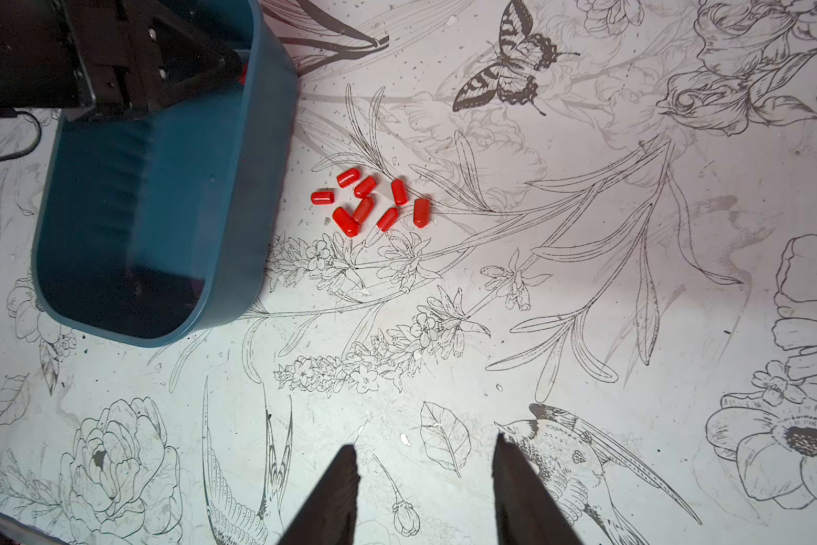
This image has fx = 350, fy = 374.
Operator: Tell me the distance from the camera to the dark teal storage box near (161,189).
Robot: About 32.2 centimetres.
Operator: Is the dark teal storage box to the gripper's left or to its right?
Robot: Left.
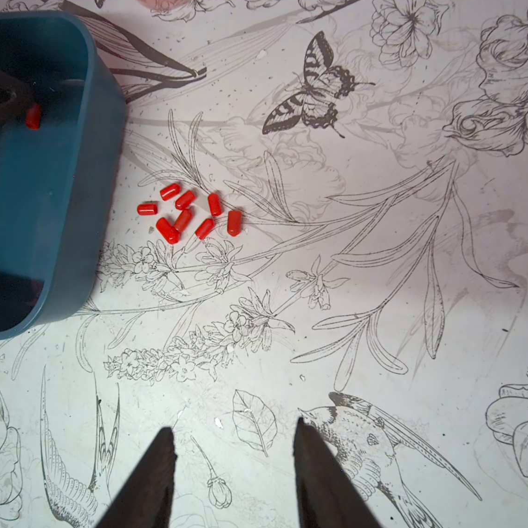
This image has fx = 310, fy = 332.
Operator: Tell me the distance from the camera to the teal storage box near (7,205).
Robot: About 32.4 centimetres.
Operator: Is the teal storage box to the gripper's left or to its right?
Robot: Left.
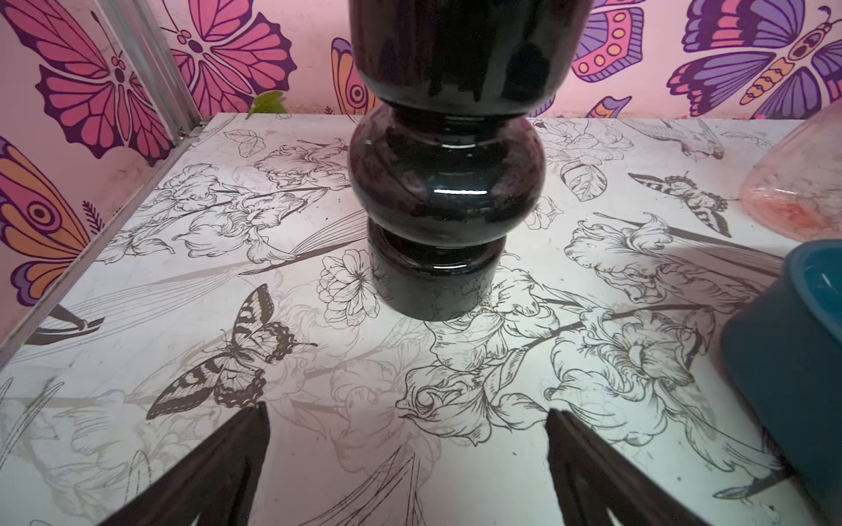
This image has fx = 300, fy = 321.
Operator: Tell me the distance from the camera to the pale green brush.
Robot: About 37.4 centimetres.
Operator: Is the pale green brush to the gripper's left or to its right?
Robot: Left.
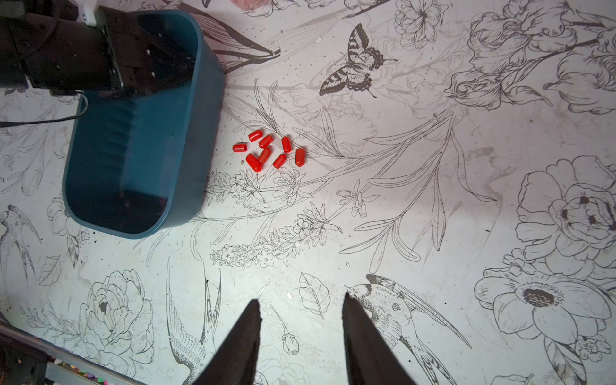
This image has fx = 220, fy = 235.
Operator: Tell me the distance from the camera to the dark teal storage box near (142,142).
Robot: About 32.2 centimetres.
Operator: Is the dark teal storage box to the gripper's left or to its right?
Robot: Left.
